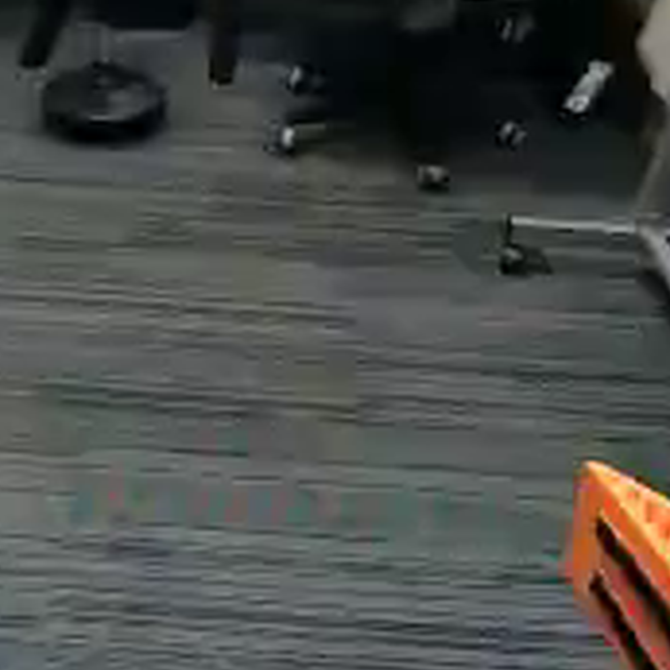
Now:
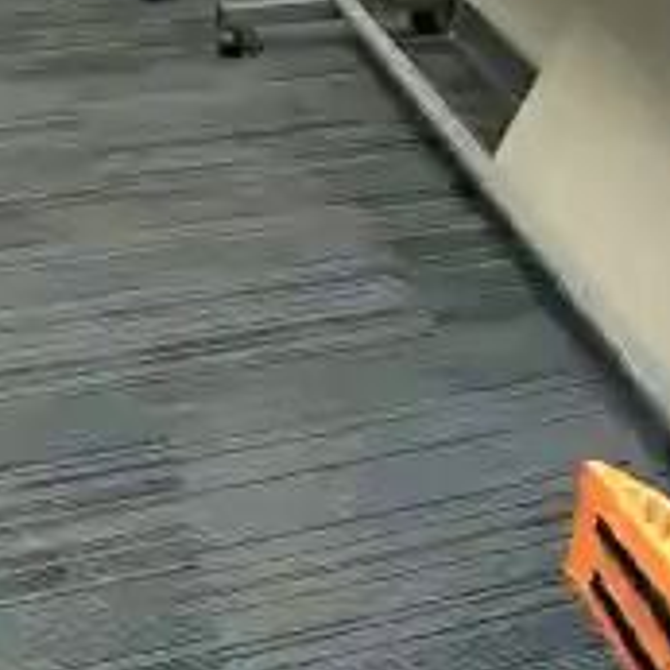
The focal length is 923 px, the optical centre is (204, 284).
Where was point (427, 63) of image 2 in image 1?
out of view
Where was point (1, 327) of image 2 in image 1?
[235, 556]
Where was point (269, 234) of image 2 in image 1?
[539, 507]
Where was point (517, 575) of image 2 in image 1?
out of view
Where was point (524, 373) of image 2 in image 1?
out of view
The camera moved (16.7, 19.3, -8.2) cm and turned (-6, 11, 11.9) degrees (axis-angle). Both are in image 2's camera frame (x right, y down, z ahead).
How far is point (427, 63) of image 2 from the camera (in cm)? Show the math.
Same point in image 1: out of view, so can't triangulate
Estimated depth ≈ 206.9 cm
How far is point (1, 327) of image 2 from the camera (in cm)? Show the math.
Same point in image 1: (235, 556)
Lens distortion: small
Corrected for the turn = (235, 556) rotated by (6, -11, -11.9) degrees = (104, 462)
Disparity in y = 462 - 327 = 135 px
Pixels from centre = 462 - 284 = 178 px
Depth = (focal length × move down - pixels from centre × move ahead) / disparity = (923 × 19.3 - 178 × (-8.2)) / 135 = (17813.9 - (-1459.6)) / 135 = 19273.5 / 135 = 142.8 cm
